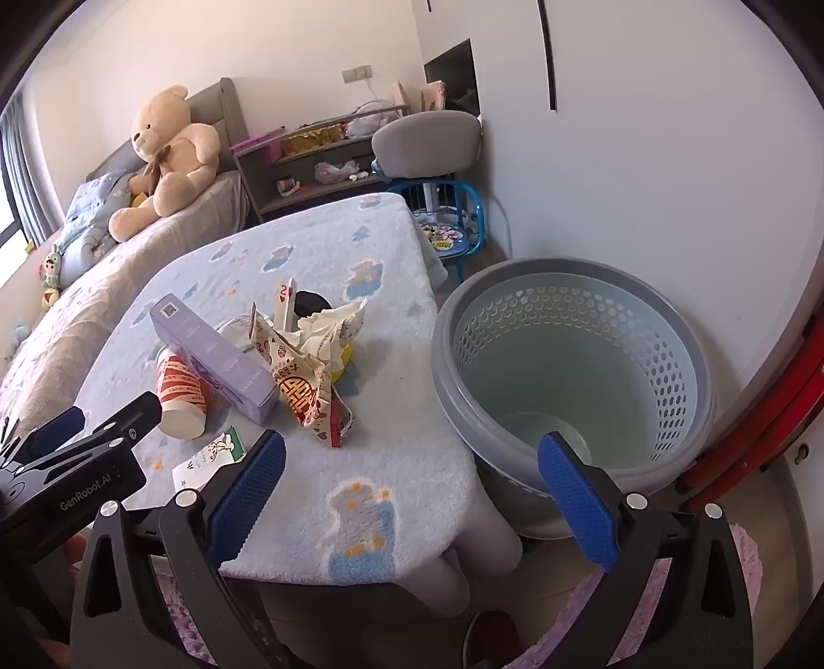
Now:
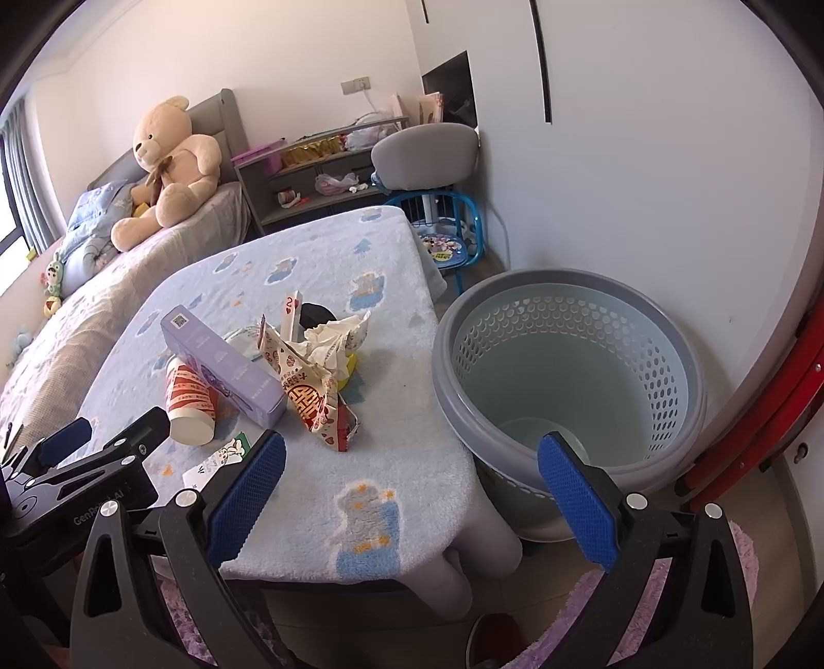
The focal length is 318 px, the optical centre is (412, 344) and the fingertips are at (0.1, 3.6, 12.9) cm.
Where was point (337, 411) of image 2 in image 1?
[330, 405]
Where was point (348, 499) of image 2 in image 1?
[341, 499]
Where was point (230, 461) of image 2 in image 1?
[226, 459]
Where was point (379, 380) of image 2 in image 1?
[375, 372]
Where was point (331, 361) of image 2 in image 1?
[325, 351]
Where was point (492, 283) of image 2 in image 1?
[494, 272]
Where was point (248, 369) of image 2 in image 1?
[238, 360]
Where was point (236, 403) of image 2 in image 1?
[226, 396]
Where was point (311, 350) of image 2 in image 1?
[304, 340]
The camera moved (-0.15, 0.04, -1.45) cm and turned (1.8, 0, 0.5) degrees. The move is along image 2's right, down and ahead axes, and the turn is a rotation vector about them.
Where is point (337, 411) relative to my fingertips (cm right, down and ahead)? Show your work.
Match in image 1: (330, 405)
Lens distortion: small
Corrected for the turn = (330, 405) rotated by (-1.8, 0, -0.5) degrees = (330, 416)
Parallax in x = 330 - 337 = -7 px, too small to triangulate
Depth: about 22.4 cm
Right of the camera: about -5.5 cm
Down from the camera: about 4.9 cm
Offset = (right, down, depth) - fingertips = (-5.5, 4.9, 22.4) - (0.1, 3.6, 12.9) = (-5.6, 1.3, 9.5) cm
If I closed now, would that point be between the fingertips? no
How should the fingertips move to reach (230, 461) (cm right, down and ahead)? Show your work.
Match in image 1: (226, 459)
Lens distortion: too large to triangulate
Depth: about 21.6 cm
Right of the camera: about -14.9 cm
Down from the camera: about 9.6 cm
Offset = (right, down, depth) - fingertips = (-14.9, 9.6, 21.6) - (0.1, 3.6, 12.9) = (-15.0, 6.0, 8.7) cm
If I closed now, would that point be between the fingertips? no
